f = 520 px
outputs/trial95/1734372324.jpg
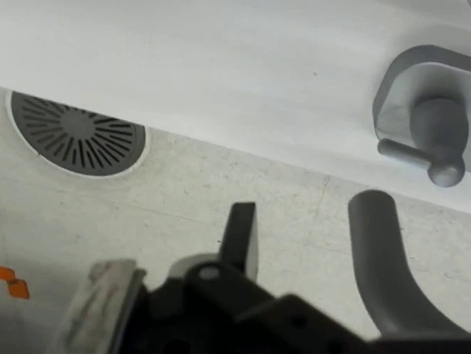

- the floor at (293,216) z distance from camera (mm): 1089
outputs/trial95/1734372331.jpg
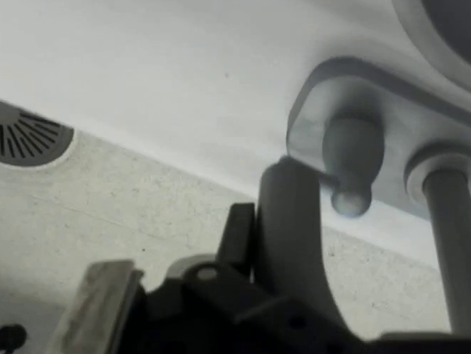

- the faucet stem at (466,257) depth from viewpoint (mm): 199
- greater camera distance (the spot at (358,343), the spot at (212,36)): spot at (212,36)
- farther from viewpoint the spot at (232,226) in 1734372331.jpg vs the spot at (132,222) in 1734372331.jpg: spot at (132,222) in 1734372331.jpg
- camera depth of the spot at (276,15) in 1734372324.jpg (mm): 286
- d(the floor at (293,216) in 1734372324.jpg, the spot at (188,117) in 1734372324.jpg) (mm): 776
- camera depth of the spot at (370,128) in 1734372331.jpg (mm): 235
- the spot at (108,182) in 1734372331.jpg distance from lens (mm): 1046
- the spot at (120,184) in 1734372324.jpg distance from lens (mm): 1131
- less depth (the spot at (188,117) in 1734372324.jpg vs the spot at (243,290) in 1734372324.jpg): spot at (243,290) in 1734372324.jpg
